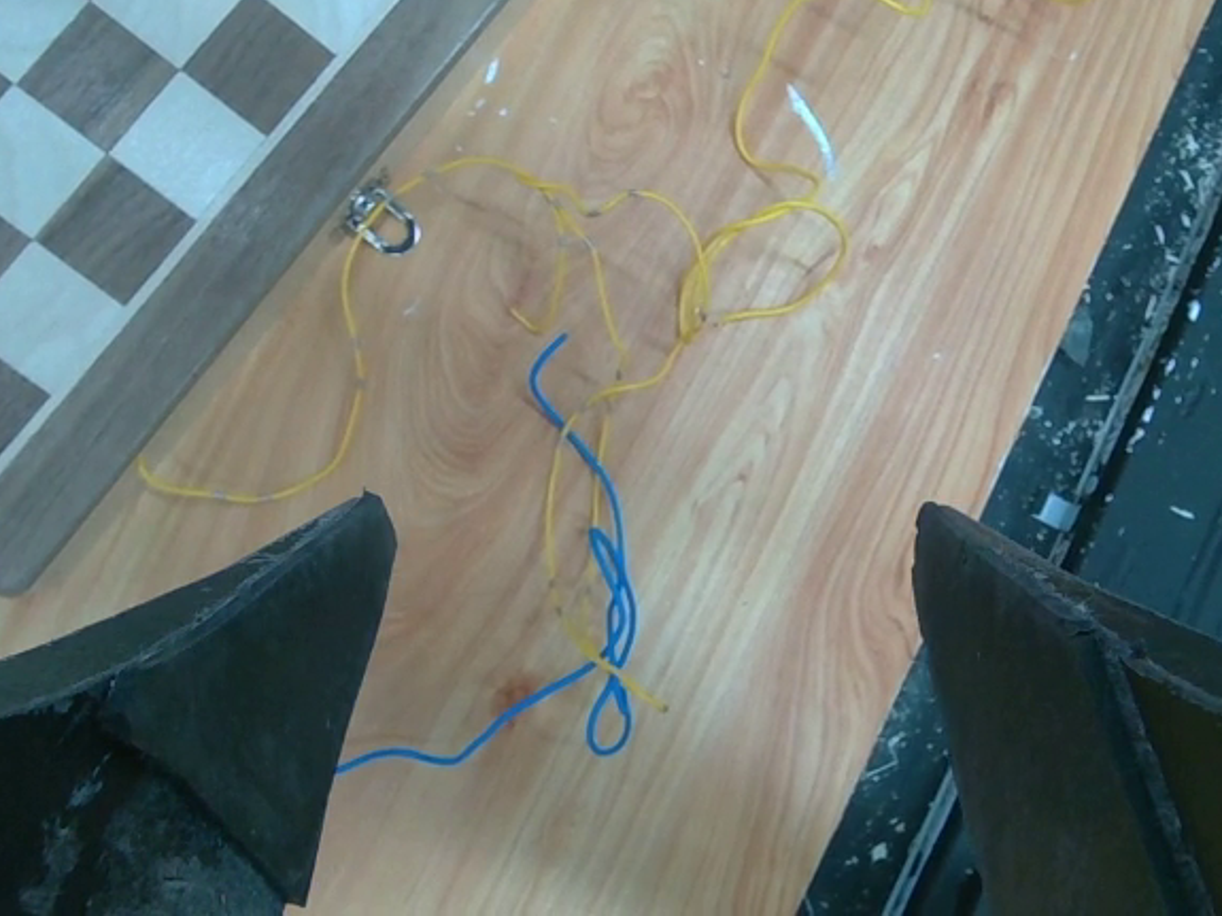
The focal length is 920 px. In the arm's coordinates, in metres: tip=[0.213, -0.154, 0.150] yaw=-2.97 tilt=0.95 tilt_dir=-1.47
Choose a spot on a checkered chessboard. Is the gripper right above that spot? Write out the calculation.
Checkered chessboard: pixel (15, 130)
Going straight down, the gripper lands at: (602, 492)
Gap right in the picture ≈ -0.164 m
Gap up in the picture ≈ 0.097 m
Picture right, in the arm's axes = (cos(yaw), sin(yaw)) = (cos(-2.97), sin(-2.97)) = (-0.985, -0.171)
Picture up, in the arm's axes = (-sin(yaw), cos(yaw)) = (0.171, -0.985)
Move = gap right × picture right + gap up × picture up = -0.164 × (-0.985, -0.171) + 0.097 × (0.171, -0.985) = (0.178, -0.068) m
Target = tip + move = (0.213, -0.154) + (0.178, -0.068) = (0.391, -0.222) m
Length of the move = √(0.178² + (-0.068)²) = 0.191 m
Lined up (within 0.02 m)? 0.191 ≥ 0.02, so no
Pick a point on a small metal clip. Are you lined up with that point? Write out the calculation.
Small metal clip: pixel (383, 219)
Going straight down, the gripper lands at: (602, 492)
Gap right in the picture ≈ -0.071 m
Gap up in the picture ≈ 0.084 m
Picture right, in the arm's axes = (cos(yaw), sin(yaw)) = (cos(-2.97), sin(-2.97)) = (-0.985, -0.171)
Picture up, in the arm's axes = (-sin(yaw), cos(yaw)) = (0.171, -0.985)
Move = gap right × picture right + gap up × picture up = -0.071 × (-0.985, -0.171) + 0.084 × (0.171, -0.985) = (0.084, -0.071) m
Target = tip + move = (0.213, -0.154) + (0.084, -0.071) = (0.297, -0.225) m
Length of the move = √(0.084² + (-0.071)²) = 0.110 m
Lined up (within 0.02 m)? 0.110 ≥ 0.02, so no
